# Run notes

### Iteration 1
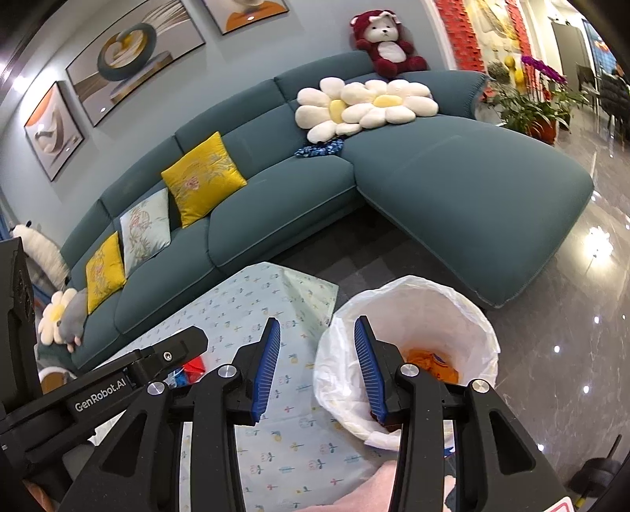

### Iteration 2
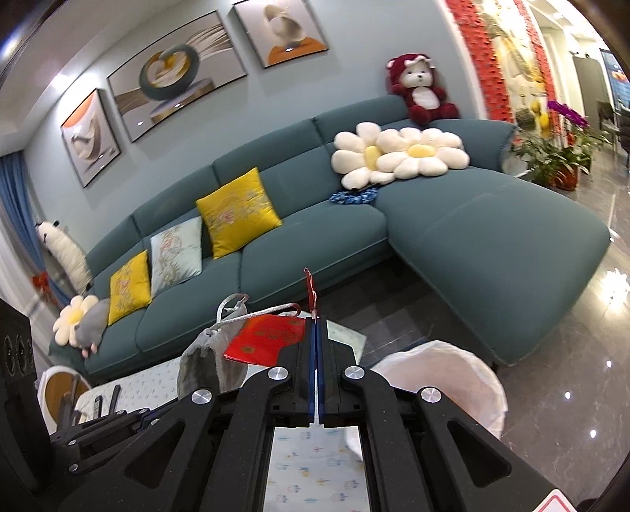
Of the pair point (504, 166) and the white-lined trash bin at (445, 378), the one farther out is point (504, 166).
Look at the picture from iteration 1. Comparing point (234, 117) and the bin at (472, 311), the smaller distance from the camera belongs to the bin at (472, 311).
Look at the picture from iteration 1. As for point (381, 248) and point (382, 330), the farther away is point (381, 248).
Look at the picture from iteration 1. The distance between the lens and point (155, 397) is 61 mm.
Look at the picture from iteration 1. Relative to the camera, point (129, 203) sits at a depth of 1234 mm.
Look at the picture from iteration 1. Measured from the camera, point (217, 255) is 944 mm away.
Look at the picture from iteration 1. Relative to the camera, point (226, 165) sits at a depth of 1155 mm.
